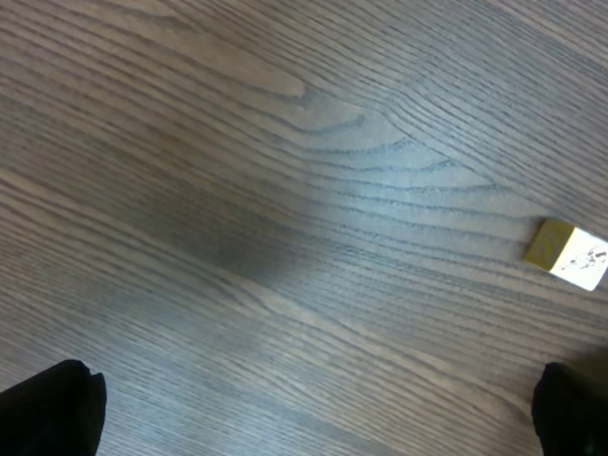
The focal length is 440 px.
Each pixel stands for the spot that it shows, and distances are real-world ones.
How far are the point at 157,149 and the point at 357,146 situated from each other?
120 millimetres

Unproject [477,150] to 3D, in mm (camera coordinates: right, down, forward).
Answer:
(107, -48, 269)

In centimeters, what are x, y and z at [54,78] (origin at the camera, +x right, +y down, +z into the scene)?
(-14.3, -8.6, 24.7)

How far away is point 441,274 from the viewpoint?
0.923 feet

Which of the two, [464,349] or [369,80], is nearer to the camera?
[369,80]

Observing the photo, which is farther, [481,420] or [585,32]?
[481,420]

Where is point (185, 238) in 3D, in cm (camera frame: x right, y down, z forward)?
(-7.3, 0.7, 26.7)

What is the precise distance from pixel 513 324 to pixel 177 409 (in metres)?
0.23

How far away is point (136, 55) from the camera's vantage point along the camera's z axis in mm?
248

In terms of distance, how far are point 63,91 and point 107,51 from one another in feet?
0.11

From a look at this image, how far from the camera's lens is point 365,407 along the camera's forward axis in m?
0.29

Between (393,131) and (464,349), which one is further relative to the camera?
(464,349)

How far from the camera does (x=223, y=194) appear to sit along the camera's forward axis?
0.26 meters

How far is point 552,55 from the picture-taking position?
261 mm

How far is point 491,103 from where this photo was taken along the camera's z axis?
26.4 cm

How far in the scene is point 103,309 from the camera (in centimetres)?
27.3

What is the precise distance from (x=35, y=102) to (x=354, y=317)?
0.759ft

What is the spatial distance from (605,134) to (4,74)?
1.188 feet

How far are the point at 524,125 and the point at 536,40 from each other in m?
0.05

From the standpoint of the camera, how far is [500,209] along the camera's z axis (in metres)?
0.28

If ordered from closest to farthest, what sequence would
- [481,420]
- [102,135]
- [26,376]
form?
[102,135], [26,376], [481,420]

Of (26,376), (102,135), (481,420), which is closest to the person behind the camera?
(102,135)

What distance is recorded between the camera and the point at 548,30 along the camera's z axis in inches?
10.18
